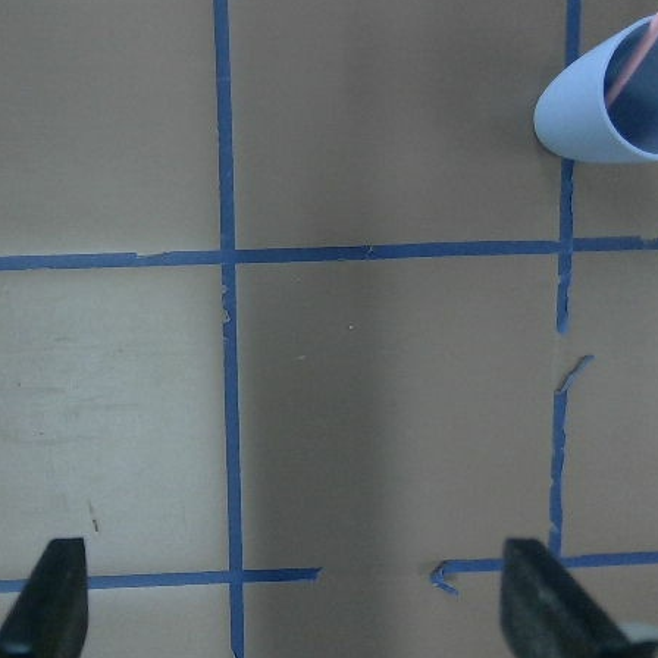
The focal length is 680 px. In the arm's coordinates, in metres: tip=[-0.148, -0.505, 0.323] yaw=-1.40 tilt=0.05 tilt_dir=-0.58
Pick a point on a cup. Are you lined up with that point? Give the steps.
Cup: pixel (651, 124)
Where the gripper would land: (241, 356)
Error right in the image: about 0.263 m
Error up in the image: about 0.150 m
Image right, in the arm's axes = (cos(yaw), sin(yaw)) = (cos(-1.40), sin(-1.40)) = (0.170, -0.985)
Image up, in the arm's axes = (-sin(yaw), cos(yaw)) = (0.985, 0.170)
Move = error right * image right + error up * image up = 0.263 * (0.170, -0.985) + 0.150 * (0.985, 0.170) = (0.192, -0.234) m
Target = tip + move = (-0.148, -0.505) + (0.192, -0.234) = (0.044, -0.739) m
Length of the move = sqrt(0.192^2 + (-0.234)^2) = 0.303 m
Lined up (within 0.02 m)? 0.303 >= 0.02, so no
